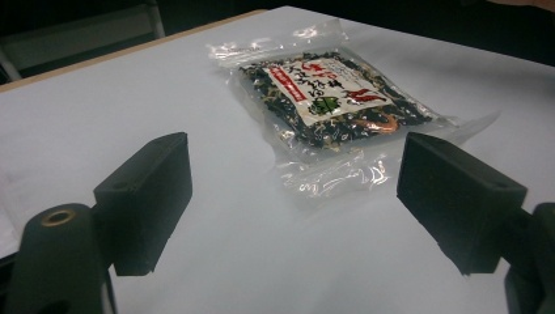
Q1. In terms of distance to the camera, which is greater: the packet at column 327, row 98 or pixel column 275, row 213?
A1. packet at column 327, row 98

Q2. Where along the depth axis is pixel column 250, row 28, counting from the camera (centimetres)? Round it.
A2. 50

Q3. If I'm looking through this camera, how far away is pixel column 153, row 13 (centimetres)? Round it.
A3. 162

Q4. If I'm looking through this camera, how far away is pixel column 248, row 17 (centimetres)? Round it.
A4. 55

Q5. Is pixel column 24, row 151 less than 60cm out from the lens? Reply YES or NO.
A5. YES

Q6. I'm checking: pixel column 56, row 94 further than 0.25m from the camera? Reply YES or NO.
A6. YES

